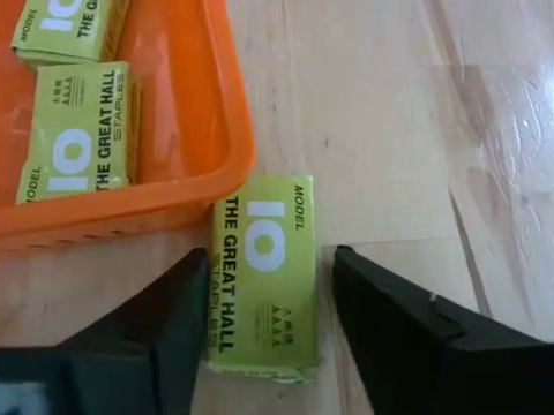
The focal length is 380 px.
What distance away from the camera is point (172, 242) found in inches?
4.41

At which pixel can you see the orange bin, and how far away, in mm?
(210,173), 63 mm

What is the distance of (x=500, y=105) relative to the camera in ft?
0.456

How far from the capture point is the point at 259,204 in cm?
10.4

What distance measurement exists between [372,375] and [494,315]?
2.02 inches

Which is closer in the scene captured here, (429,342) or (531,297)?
(429,342)

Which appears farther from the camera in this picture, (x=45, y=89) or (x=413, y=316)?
(x=45, y=89)

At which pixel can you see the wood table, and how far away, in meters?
(476, 138), 0.134 meters

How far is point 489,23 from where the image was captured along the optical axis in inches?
5.94

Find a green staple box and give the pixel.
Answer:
(262,288)

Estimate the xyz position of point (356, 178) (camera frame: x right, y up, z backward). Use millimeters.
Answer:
(25, 10, -125)

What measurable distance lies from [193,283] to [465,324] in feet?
0.175

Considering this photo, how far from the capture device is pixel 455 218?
12.3cm

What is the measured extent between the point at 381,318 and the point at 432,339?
0.66 inches

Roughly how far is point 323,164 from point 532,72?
8.8cm

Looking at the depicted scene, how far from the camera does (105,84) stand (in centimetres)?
10.9

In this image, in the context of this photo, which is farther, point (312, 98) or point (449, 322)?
point (312, 98)

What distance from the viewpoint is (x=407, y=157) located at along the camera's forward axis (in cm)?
12.9

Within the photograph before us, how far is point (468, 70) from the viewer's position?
143 millimetres

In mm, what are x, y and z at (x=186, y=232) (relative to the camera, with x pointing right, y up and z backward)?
(-28, -8, -114)
